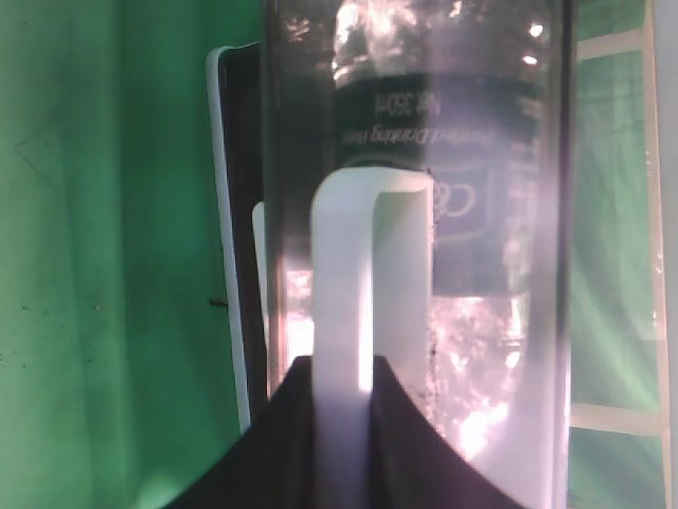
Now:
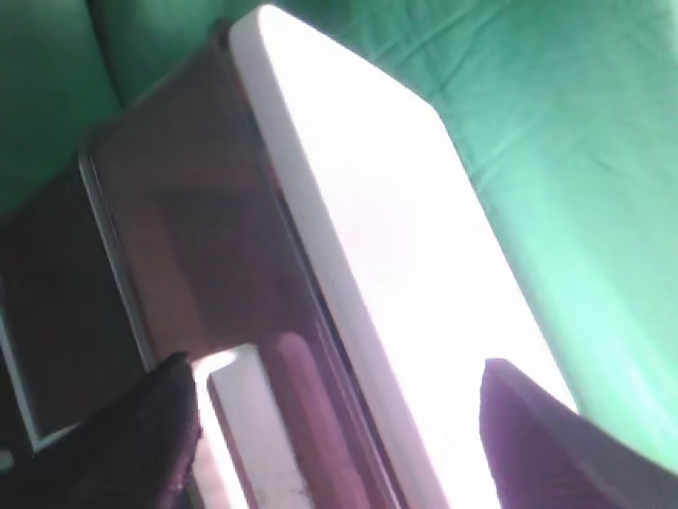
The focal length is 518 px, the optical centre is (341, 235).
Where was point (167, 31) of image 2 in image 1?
out of view
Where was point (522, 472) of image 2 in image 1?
on the gripper
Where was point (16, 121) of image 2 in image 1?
out of view
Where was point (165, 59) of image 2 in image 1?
out of view
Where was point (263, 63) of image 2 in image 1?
out of view
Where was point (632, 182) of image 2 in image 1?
out of view
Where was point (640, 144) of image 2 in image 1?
out of view
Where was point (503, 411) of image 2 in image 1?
on the gripper
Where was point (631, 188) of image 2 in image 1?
out of view
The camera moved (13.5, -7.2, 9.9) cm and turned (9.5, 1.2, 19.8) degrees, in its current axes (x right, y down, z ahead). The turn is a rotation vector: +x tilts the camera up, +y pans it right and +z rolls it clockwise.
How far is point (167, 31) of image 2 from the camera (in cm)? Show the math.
Match in image 1: out of view, so can't triangulate
Depth by eye ~ 54.3 cm
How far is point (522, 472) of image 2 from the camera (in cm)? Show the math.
Match in image 1: it moves with the camera, so can't triangulate
Depth by eye ~ 9.7 cm
